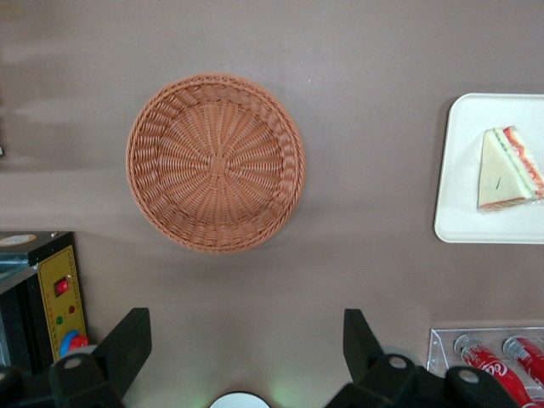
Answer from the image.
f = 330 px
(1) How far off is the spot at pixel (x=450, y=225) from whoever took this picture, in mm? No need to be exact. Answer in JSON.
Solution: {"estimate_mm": 607}
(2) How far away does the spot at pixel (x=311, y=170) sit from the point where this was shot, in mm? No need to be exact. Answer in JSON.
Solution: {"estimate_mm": 590}
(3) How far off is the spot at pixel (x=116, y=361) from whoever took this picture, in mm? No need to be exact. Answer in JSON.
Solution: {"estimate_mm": 116}
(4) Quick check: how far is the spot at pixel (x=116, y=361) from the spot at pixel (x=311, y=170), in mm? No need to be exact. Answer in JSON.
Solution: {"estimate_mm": 504}
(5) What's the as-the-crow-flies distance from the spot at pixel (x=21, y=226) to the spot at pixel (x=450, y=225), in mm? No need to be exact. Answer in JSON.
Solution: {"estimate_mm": 798}
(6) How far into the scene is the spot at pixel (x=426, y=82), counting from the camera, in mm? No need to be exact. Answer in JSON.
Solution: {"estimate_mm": 557}
